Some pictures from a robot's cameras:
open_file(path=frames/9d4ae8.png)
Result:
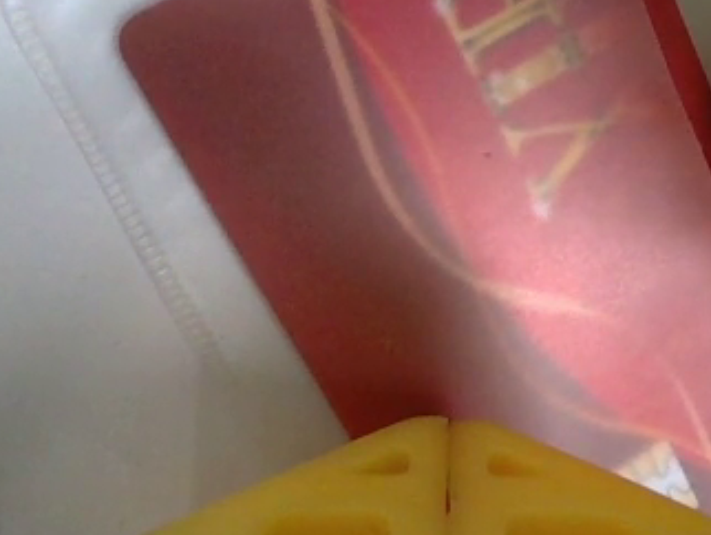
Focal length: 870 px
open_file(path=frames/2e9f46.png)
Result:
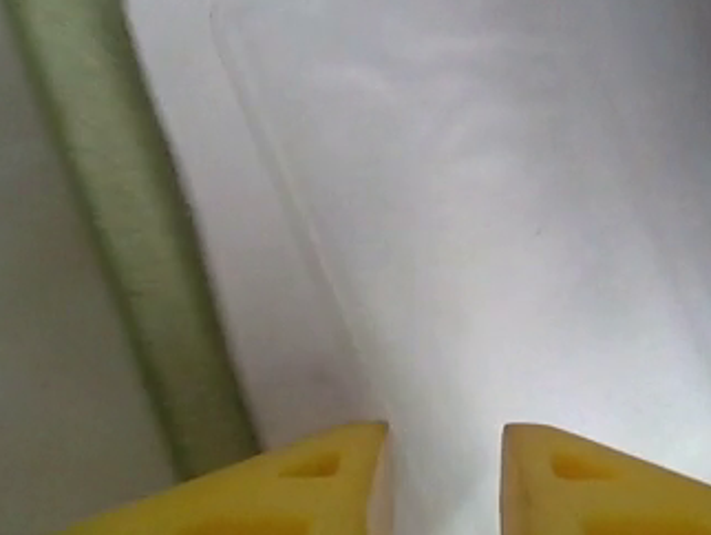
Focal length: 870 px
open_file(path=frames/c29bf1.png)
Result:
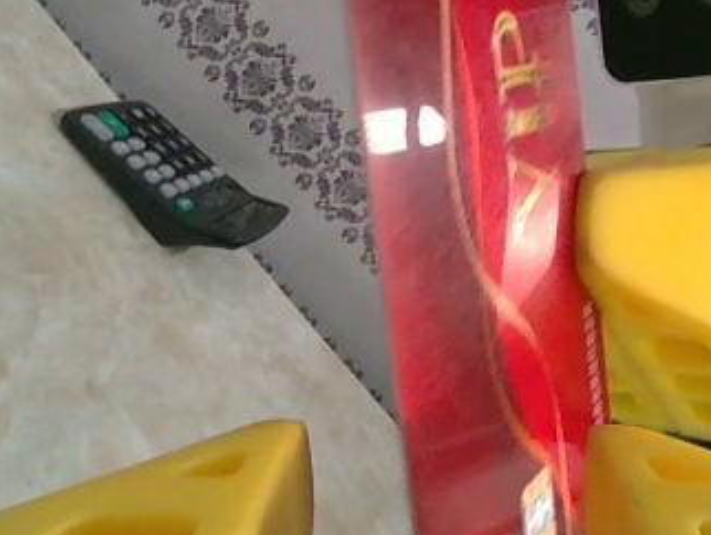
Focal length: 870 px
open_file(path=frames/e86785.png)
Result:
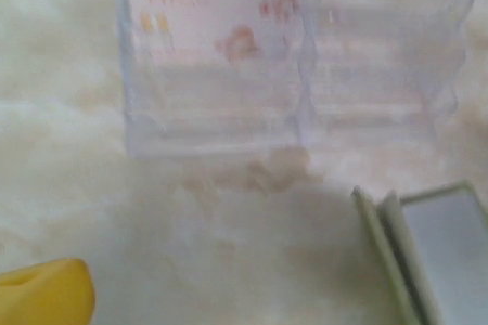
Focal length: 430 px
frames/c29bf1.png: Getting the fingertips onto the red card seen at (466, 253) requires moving 0.2 cm right, 1.6 cm up and 1.7 cm forward.
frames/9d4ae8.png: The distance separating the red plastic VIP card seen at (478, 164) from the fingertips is 3.3 cm.
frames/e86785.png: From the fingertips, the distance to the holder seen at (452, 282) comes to 17.0 cm.
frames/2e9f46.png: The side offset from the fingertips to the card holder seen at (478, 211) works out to 0.4 cm right.
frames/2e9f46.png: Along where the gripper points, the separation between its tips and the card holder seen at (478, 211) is 4.2 cm.
